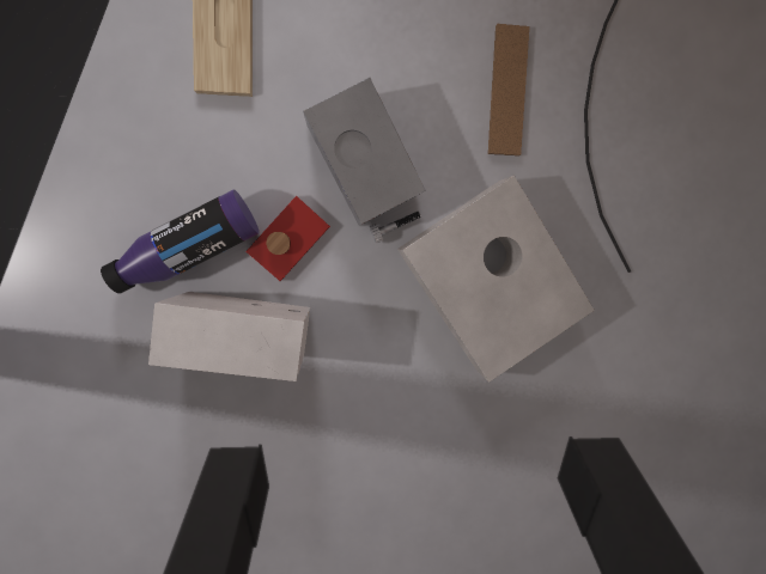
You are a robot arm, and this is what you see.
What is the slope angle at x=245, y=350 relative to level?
0°
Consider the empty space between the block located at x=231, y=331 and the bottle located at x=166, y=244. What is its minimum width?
1.8 centimetres
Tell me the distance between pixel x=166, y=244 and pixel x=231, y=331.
10.4 centimetres
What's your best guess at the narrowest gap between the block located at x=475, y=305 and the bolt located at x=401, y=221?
1.4 centimetres
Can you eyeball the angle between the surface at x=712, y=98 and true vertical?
90°
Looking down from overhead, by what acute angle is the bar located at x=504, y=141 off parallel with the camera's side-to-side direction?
88°
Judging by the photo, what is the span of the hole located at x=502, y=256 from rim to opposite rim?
4.0 centimetres
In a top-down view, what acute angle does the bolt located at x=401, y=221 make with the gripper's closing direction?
23°
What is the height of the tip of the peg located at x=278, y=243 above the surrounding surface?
1.0 centimetres
